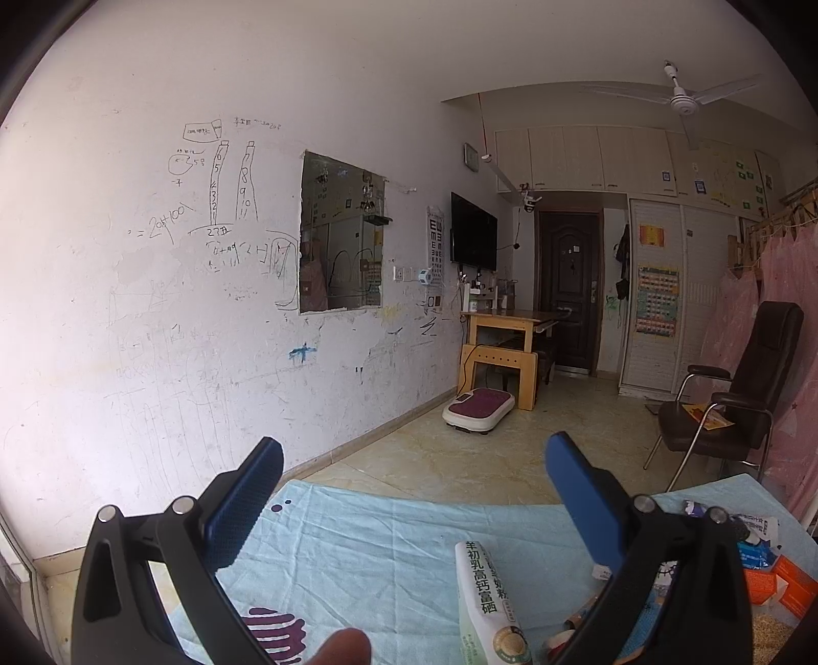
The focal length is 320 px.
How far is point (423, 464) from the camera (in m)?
1.605
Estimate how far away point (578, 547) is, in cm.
18.9
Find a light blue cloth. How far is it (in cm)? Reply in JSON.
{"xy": [368, 542], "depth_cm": 21.0}
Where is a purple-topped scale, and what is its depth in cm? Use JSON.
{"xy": [478, 409], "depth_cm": 204.2}
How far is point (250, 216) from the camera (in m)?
1.029
